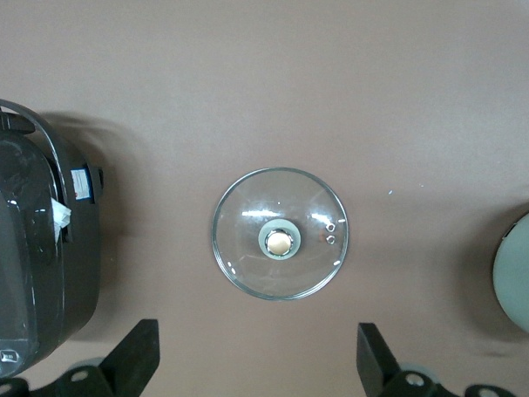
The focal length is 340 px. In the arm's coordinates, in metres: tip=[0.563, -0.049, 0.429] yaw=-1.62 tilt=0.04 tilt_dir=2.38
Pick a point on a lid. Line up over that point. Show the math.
Lid: at (280, 233)
Spot straight below the gripper: (280, 221)
Offset right in the image ≈ -0.001 m
Offset up in the image ≈ -0.017 m
Image right, in the arm's axes = (cos(yaw), sin(yaw)) = (cos(-1.62), sin(-1.62)) = (-0.049, -0.999)
Image up, in the arm's axes = (-sin(yaw), cos(yaw)) = (0.999, -0.049)
Move = offset right · image right + offset up · image up = -0.001 · (-0.049, -0.999) + (-0.017) · (0.999, -0.049) = (-0.017, 0.002) m
Goal = tip + move = (0.563, -0.049) + (-0.017, 0.002) = (0.546, -0.047) m
Distance to move = √((-0.017)² + 0.002²) = 0.017 m
Lined up already (within 0.02 m)? 0.017 < 0.02, so yes
